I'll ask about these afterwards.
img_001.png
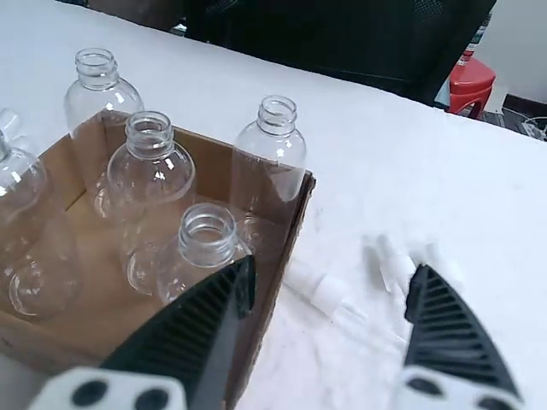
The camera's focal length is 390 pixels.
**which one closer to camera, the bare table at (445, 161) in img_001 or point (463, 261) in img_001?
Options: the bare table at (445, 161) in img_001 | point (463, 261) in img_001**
point (463, 261) in img_001

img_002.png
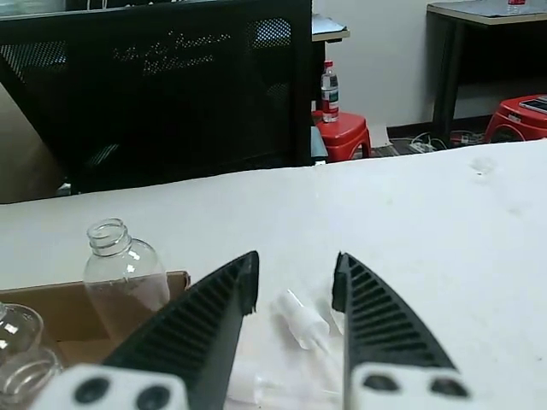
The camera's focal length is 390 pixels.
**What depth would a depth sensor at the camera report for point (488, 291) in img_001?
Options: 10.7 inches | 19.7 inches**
10.7 inches

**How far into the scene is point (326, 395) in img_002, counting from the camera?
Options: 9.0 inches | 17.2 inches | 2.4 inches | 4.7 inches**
9.0 inches

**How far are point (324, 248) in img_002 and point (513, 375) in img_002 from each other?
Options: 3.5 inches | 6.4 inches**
6.4 inches

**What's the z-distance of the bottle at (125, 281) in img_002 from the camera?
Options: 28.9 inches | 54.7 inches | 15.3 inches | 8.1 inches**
8.1 inches

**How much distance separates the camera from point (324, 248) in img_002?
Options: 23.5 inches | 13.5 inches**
13.5 inches

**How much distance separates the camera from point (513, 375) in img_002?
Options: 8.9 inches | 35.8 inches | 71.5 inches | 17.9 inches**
8.9 inches

